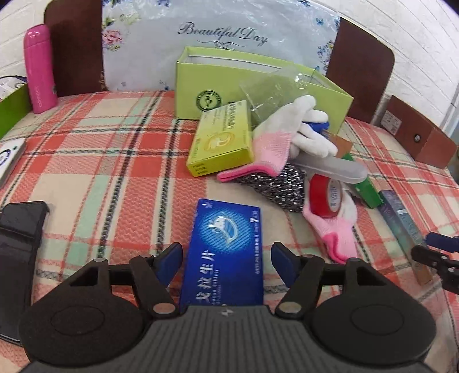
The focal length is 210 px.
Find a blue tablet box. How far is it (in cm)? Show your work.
Pixel: (223, 271)
Endpoints: (187, 254), (261, 254)
Span in pixels = 261 - 187 = 74 px
Real span ≈ 5.1 cm
Depth = focal length * real span / span in pixels = 210 * 5.1 / 74 = 14.5 cm
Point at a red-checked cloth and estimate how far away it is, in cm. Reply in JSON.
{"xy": [104, 158], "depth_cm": 22.1}
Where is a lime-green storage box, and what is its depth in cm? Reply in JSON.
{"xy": [209, 74], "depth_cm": 24.8}
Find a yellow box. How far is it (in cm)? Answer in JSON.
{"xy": [222, 141], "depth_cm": 21.3}
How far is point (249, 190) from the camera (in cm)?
22.4
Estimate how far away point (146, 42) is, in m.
0.314
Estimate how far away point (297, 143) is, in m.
0.197
